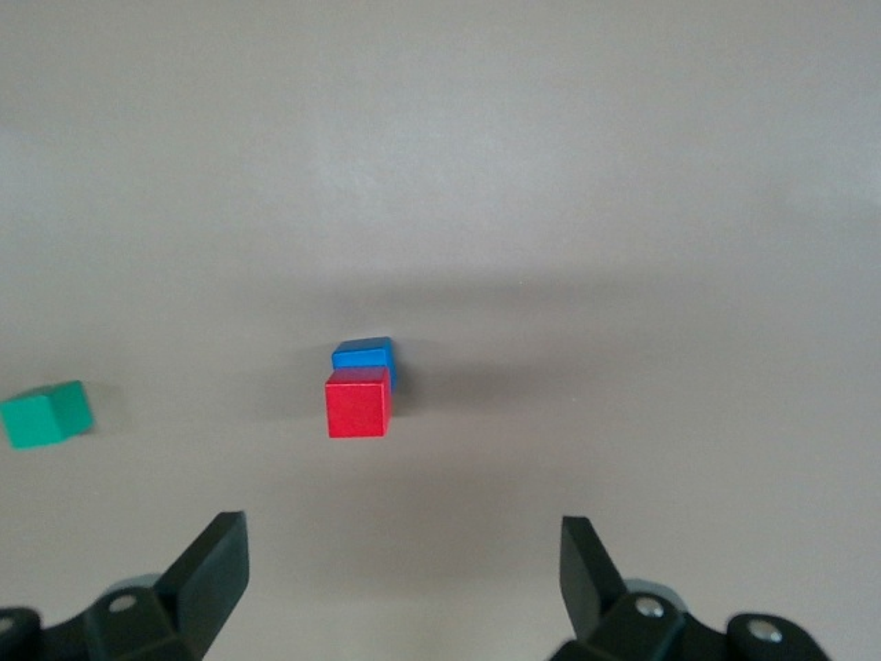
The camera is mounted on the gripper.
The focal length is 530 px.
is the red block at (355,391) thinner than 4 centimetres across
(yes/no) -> no
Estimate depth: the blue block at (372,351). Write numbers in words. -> forty-nine centimetres
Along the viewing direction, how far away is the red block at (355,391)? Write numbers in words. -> forty-four centimetres
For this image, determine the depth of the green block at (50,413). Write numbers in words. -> fifty centimetres
